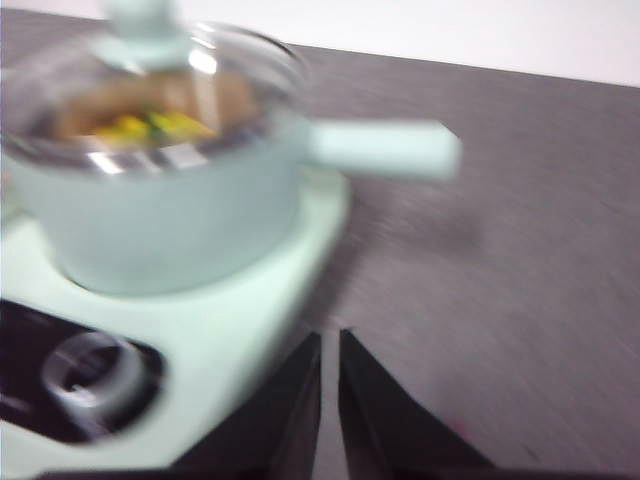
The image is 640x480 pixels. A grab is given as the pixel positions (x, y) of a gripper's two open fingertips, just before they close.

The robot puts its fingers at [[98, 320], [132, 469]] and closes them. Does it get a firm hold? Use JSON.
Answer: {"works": false, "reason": "blocked"}

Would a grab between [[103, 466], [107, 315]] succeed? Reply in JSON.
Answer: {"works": false, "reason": "blocked"}

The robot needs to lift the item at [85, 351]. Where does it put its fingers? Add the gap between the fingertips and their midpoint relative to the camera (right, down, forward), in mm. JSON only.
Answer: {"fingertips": [[31, 375], [184, 391]], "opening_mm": 68, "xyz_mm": [-94, 62, 193]}

